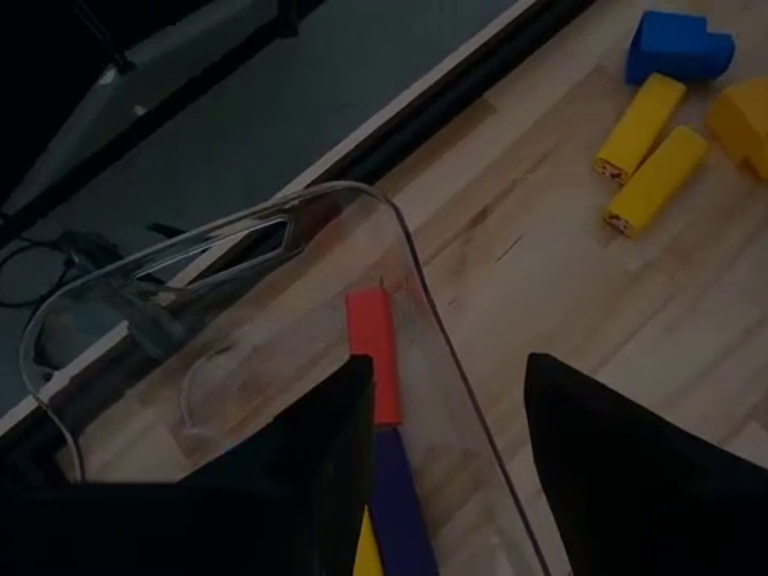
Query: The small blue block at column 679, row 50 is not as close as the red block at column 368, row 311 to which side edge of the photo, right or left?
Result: left
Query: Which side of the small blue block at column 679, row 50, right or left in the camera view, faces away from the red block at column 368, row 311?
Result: right
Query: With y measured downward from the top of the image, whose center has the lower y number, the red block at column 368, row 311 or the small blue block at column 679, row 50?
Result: the small blue block
